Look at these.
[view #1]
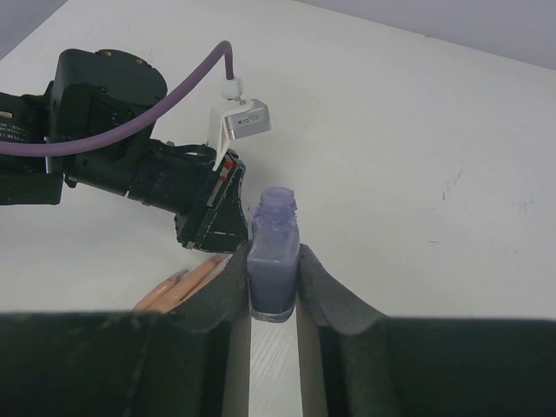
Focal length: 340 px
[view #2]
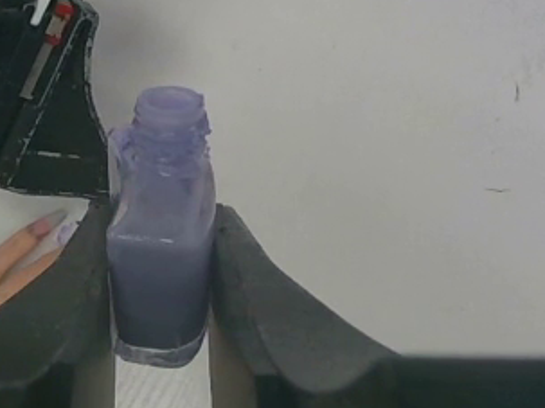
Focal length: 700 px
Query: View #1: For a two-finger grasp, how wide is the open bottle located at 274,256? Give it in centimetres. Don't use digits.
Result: Two centimetres
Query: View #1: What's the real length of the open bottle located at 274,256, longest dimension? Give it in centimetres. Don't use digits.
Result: Five centimetres
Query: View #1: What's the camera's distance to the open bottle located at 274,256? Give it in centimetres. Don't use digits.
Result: Twelve centimetres
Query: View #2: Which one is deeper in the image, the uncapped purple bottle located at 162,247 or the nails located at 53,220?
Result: The nails
